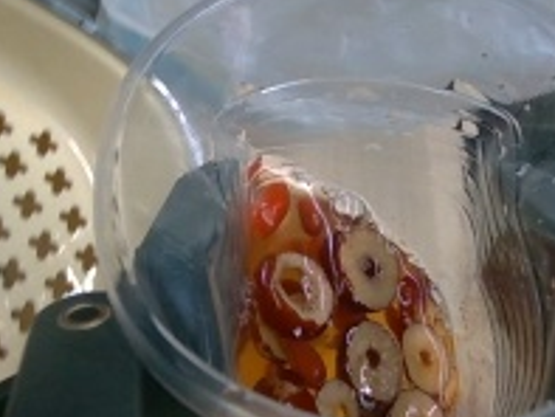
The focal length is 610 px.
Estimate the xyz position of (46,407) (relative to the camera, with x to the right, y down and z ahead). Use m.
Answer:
(-0.022, 0.019, 0.061)

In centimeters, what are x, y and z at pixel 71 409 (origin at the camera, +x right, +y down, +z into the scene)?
(-1.9, 1.9, 6.0)

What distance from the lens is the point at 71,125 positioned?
172 mm

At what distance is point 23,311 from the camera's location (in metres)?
0.152

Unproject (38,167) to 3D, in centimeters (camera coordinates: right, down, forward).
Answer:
(-6.3, -1.1, 16.5)

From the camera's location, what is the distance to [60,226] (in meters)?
0.164

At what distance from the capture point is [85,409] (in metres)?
0.060

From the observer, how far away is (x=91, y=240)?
0.170 meters

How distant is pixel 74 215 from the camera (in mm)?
169

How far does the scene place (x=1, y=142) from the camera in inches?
6.30

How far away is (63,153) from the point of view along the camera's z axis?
17.1 centimetres

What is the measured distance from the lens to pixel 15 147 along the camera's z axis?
162mm
